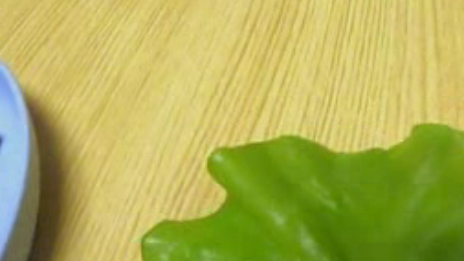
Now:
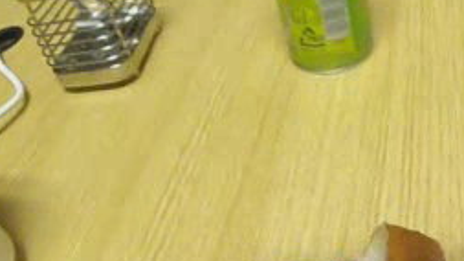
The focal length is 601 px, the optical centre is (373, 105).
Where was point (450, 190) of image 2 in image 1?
[91, 6]
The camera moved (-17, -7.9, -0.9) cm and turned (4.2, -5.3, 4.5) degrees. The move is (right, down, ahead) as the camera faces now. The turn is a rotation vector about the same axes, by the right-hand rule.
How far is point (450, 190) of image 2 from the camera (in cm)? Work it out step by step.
In image 1: (91, 6)
Lens distortion: too large to triangulate
Estimated depth ≈ 32.1 cm
